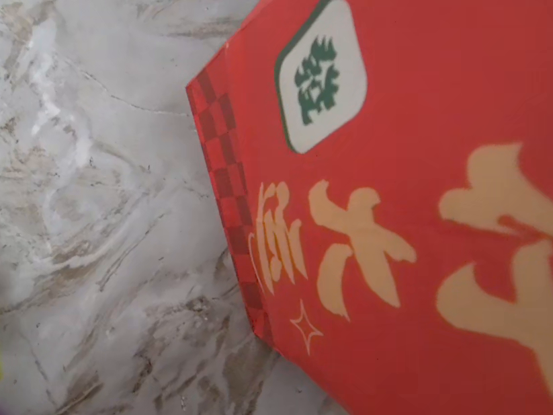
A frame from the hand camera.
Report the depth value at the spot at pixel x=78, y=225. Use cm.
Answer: Depth: 24 cm.
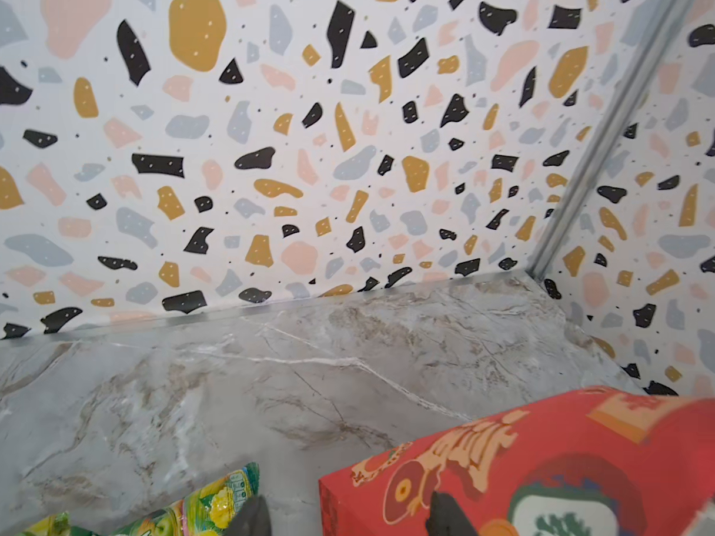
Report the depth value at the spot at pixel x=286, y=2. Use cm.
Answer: Depth: 42 cm.
